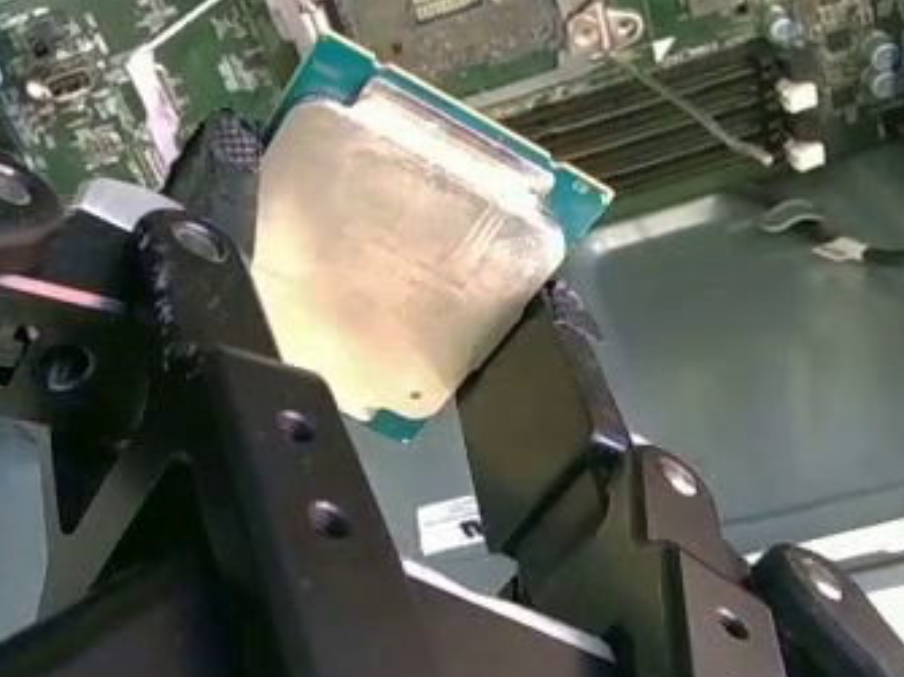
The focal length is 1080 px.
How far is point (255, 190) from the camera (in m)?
0.132
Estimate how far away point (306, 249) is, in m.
0.143
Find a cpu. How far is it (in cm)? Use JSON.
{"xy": [400, 260], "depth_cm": 14.4}
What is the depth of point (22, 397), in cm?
10.4
